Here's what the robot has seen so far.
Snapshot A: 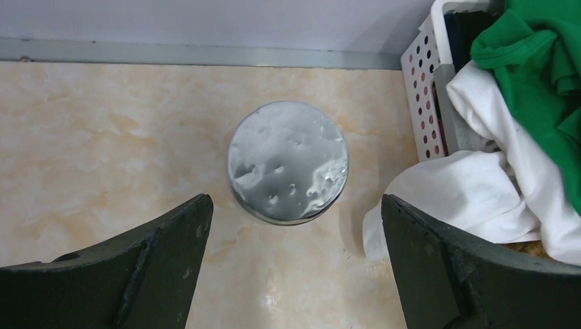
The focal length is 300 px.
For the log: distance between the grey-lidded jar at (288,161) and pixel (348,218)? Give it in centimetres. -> It's about 17.1 cm.
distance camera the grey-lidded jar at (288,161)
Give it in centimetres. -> Close to 13.4 cm.
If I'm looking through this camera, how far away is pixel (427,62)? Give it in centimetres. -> I'd say 27.4 cm.
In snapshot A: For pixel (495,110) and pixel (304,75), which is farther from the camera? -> It's pixel (304,75).
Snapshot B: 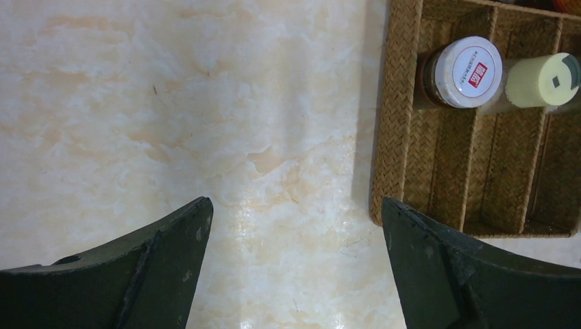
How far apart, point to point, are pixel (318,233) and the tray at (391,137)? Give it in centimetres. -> It comes to 14.3 cm.
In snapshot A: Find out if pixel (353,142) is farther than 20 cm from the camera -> Yes
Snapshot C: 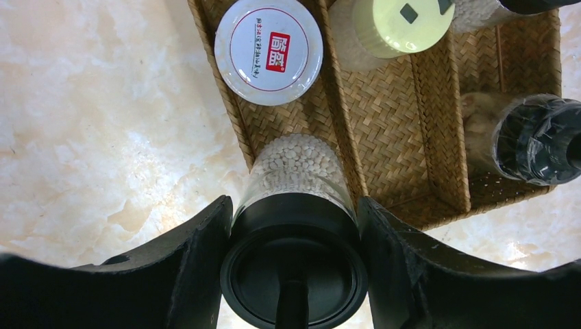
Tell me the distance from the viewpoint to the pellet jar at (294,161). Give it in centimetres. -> The depth is 16.5 cm.
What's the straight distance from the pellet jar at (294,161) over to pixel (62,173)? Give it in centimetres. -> 23.5 cm
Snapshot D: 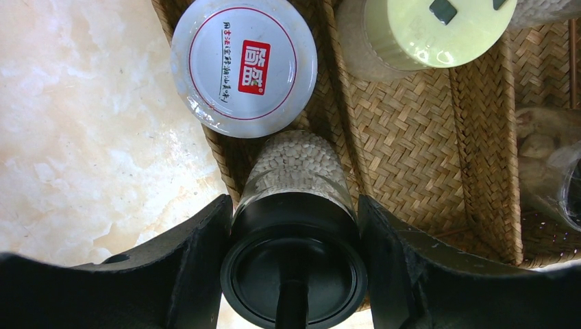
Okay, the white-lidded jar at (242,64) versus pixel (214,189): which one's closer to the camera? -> The white-lidded jar at (242,64) is in front.
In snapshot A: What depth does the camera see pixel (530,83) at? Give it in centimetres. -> 19.9 cm or so.
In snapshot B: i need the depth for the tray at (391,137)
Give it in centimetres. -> Around 32.0 cm.
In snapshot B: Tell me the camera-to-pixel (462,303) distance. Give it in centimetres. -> About 7.7 cm from the camera.
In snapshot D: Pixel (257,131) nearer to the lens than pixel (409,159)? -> Yes
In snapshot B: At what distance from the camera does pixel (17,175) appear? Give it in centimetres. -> 28.7 cm or so.
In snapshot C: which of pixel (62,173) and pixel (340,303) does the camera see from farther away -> My answer is pixel (62,173).
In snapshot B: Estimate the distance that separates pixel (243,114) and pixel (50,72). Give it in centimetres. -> approx 18.5 cm
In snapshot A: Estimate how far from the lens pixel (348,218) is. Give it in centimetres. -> It's about 28.7 cm away.
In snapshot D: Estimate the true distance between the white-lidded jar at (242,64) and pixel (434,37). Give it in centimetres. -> Around 7.4 cm, point to point.
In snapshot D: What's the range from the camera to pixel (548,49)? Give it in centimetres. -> Maybe 21.1 cm.
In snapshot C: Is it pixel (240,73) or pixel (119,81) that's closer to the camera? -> Pixel (240,73) is the nearer one.
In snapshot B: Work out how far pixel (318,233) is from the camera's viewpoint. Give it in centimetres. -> Around 36.2 cm.
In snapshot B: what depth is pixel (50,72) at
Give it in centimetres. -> Looks like 27.9 cm.
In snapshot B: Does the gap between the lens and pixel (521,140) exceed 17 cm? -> Yes
